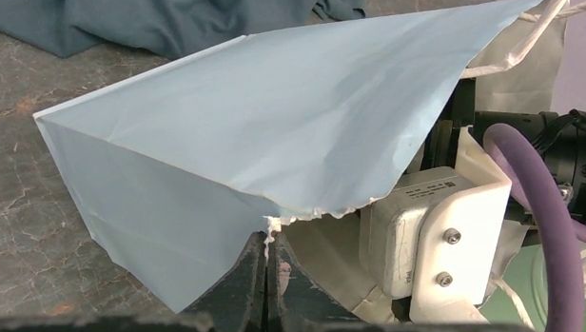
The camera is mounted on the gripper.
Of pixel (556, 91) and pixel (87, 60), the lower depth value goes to pixel (87, 60).
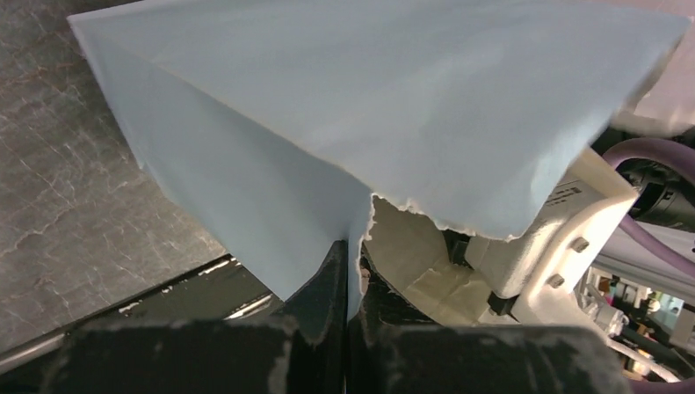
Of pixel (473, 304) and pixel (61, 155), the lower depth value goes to pixel (473, 304).
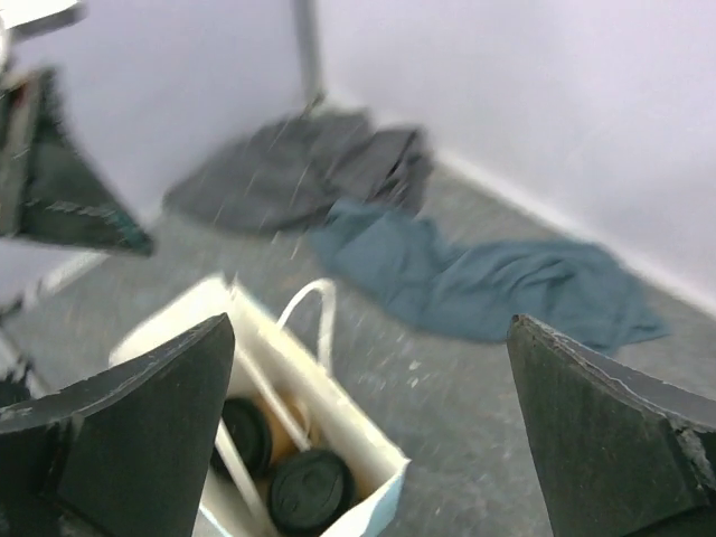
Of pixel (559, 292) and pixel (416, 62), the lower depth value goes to pixel (559, 292).
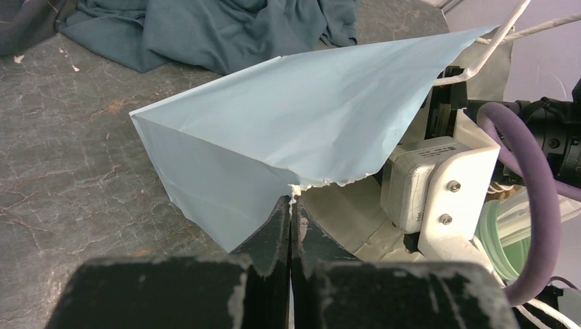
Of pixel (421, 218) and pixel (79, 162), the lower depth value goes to pixel (421, 218).
